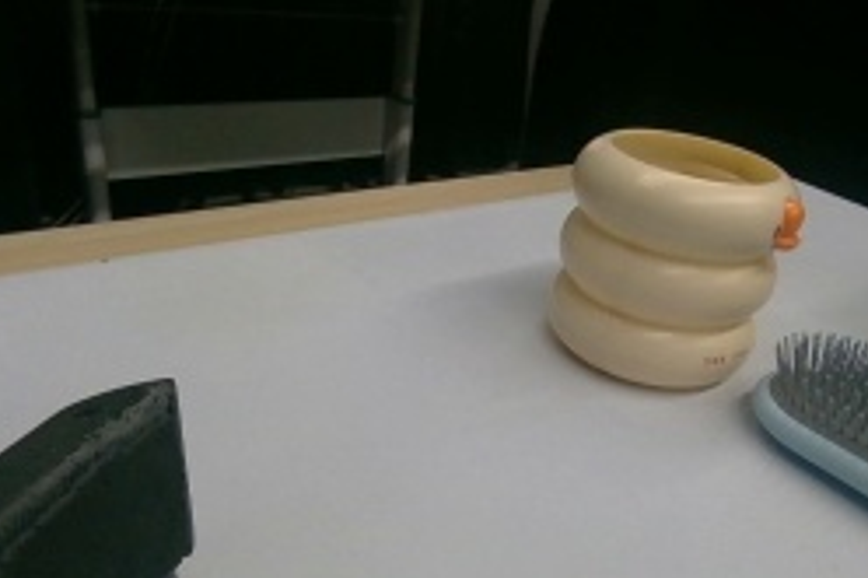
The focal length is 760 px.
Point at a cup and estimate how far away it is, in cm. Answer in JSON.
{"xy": [673, 257], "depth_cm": 32.3}
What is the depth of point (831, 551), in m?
0.282
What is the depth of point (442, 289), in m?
0.418
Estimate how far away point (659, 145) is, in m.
0.381
